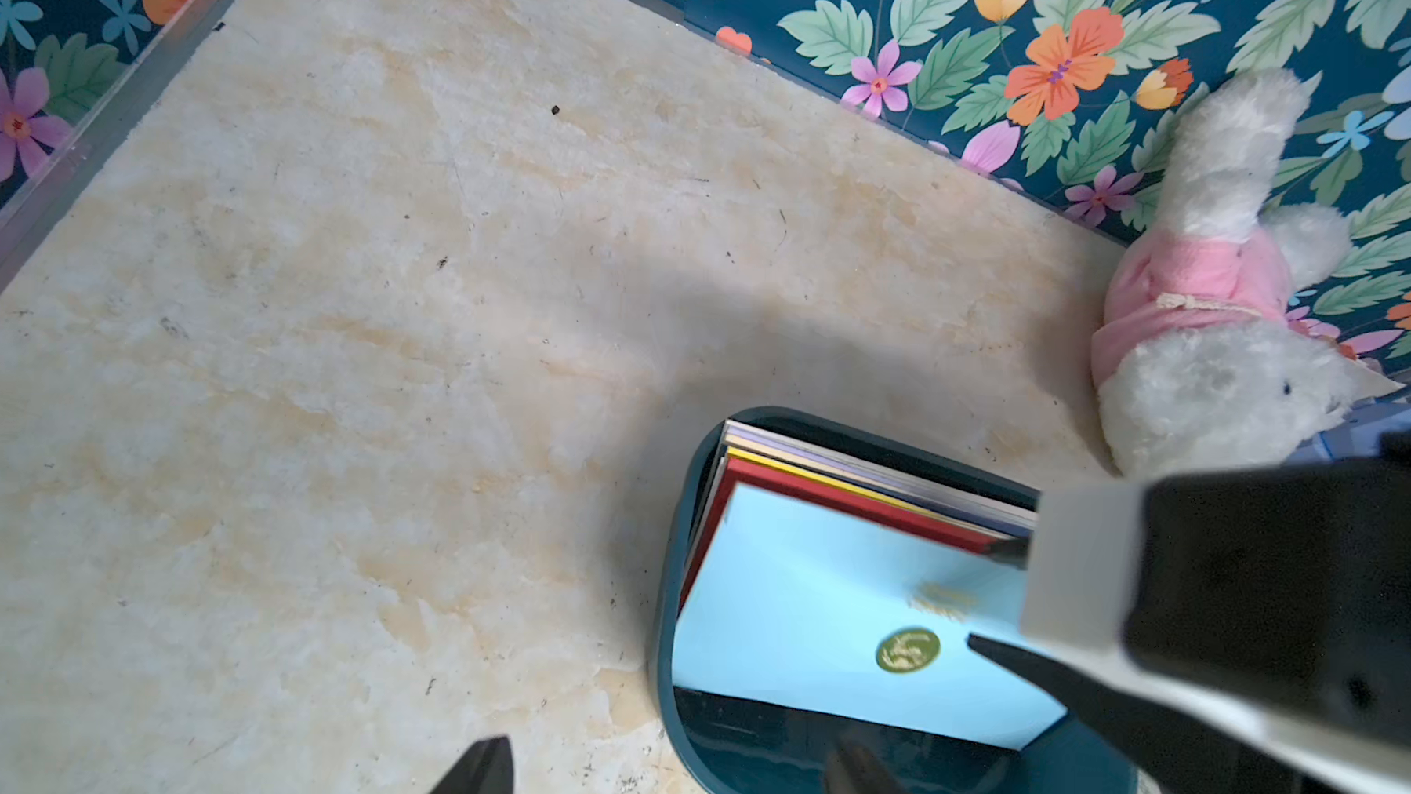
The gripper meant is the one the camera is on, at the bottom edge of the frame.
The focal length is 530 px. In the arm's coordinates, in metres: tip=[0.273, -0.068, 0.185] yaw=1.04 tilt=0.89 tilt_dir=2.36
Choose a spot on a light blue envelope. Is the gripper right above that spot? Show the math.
Light blue envelope: at (808, 589)
Where the gripper would land: (572, 721)
Offset right in the image ≈ 0.078 m
Offset up in the image ≈ 0.046 m
Image right, in the arm's axes = (cos(yaw), sin(yaw)) = (cos(1.04), sin(1.04)) = (0.506, 0.862)
Image up, in the arm's axes = (-sin(yaw), cos(yaw)) = (-0.862, 0.506)
Move = offset right · image right + offset up · image up = 0.078 · (0.506, 0.862) + 0.046 · (-0.862, 0.506) = (0.000, 0.091) m
New position = tip + move = (0.273, -0.068) + (0.000, 0.091) = (0.273, 0.023) m
Distance to move = √(0.000² + 0.091²) = 0.091 m
Lined up (within 0.02 m)? 0.091 ≥ 0.02, so no
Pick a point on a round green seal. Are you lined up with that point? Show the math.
Round green seal: at (908, 651)
Where the gripper would land: (572, 721)
Offset right in the image ≈ 0.135 m
Offset up in the image ≈ 0.026 m
Image right, in the arm's axes = (cos(yaw), sin(yaw)) = (cos(1.04), sin(1.04)) = (0.506, 0.862)
Image up, in the arm's axes = (-sin(yaw), cos(yaw)) = (-0.862, 0.506)
Move = offset right · image right + offset up · image up = 0.135 · (0.506, 0.862) + 0.026 · (-0.862, 0.506) = (0.046, 0.130) m
New position = tip + move = (0.273, -0.068) + (0.046, 0.130) = (0.319, 0.062) m
Distance to move = √(0.046² + 0.130²) = 0.138 m
Lined up (within 0.02 m)? 0.138 ≥ 0.02, so no
